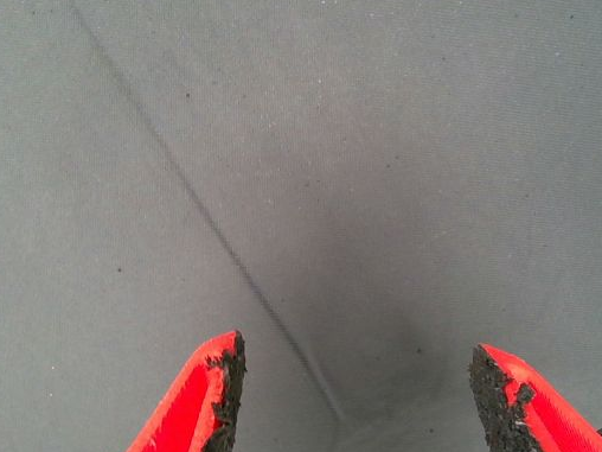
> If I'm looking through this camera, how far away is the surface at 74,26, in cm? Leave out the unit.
18.3
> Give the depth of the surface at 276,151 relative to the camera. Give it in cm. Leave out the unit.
19.0
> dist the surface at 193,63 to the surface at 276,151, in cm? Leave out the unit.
4.7
